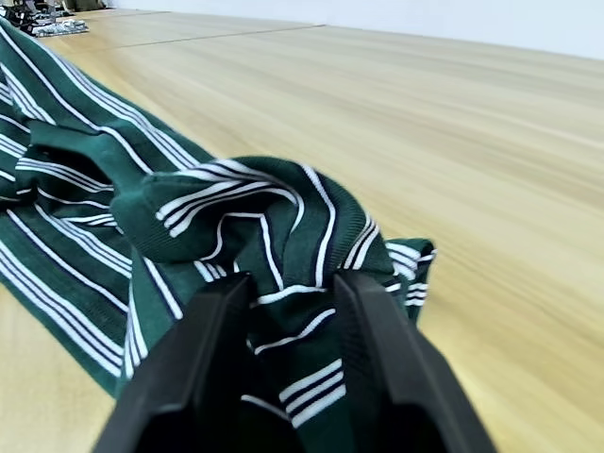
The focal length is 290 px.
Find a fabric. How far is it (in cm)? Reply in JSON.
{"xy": [123, 217], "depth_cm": 10.6}
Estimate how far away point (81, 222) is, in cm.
16.0
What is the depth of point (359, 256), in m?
0.105
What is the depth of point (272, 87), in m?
0.379
